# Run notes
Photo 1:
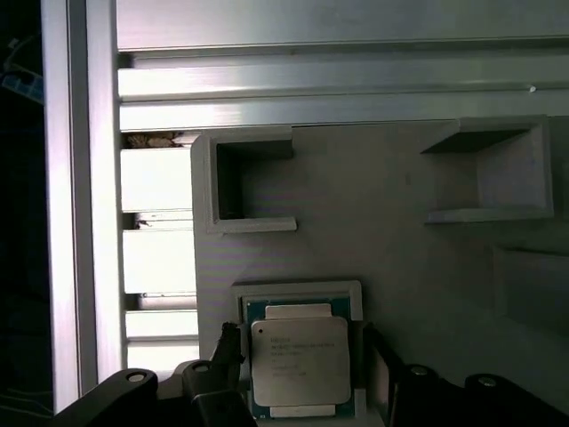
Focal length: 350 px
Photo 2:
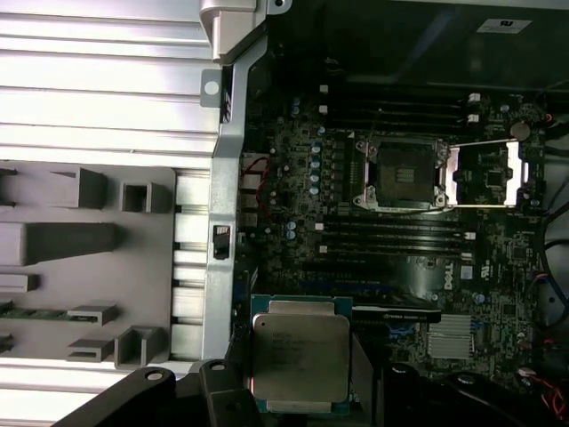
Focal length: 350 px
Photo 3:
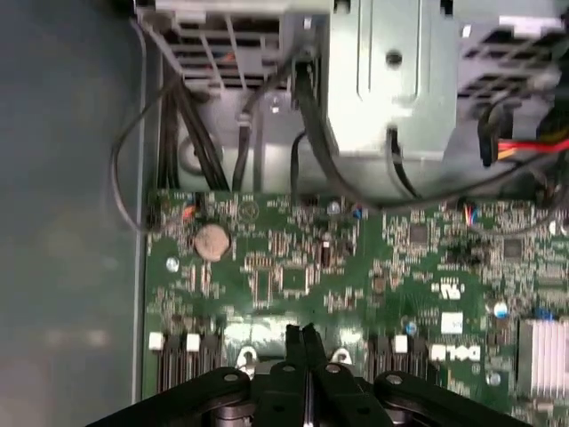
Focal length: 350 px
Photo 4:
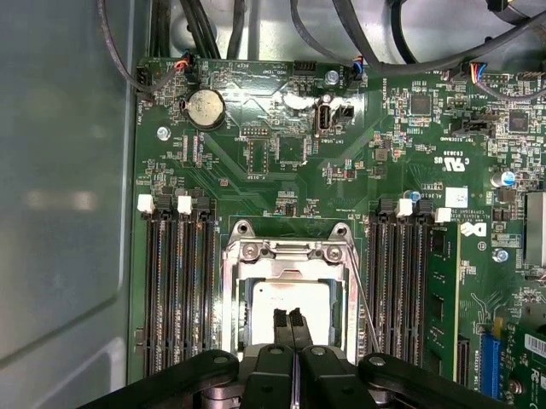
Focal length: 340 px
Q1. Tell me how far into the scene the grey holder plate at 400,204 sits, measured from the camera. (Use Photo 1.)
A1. 6.5 in

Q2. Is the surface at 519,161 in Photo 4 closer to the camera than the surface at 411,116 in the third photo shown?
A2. no

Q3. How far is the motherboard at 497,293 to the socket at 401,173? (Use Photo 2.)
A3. 6.2 in

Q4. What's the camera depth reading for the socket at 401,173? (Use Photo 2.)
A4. 13.9 in

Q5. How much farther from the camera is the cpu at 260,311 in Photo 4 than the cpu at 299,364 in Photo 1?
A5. 1.4 in

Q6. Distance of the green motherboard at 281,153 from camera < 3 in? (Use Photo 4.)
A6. no

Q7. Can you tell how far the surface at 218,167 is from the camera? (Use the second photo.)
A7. 8.1 in

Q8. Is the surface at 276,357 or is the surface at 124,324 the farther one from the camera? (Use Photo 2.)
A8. the surface at 124,324

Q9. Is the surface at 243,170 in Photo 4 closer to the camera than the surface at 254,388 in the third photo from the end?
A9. no

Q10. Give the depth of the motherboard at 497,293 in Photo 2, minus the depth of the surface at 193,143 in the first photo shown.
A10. 7.3 in

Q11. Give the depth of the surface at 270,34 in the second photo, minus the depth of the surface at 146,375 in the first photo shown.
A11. 4.9 in

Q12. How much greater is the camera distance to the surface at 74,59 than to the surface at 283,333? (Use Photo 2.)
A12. 8.8 in

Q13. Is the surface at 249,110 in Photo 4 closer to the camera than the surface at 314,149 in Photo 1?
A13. no

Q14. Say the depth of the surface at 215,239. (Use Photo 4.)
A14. 7.6 in

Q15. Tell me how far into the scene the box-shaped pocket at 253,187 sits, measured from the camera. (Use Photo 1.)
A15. 6.5 in

